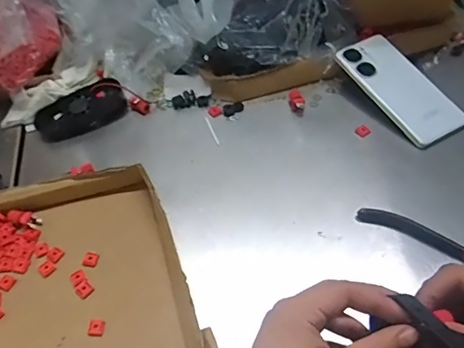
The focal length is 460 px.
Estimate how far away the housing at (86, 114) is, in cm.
57.5
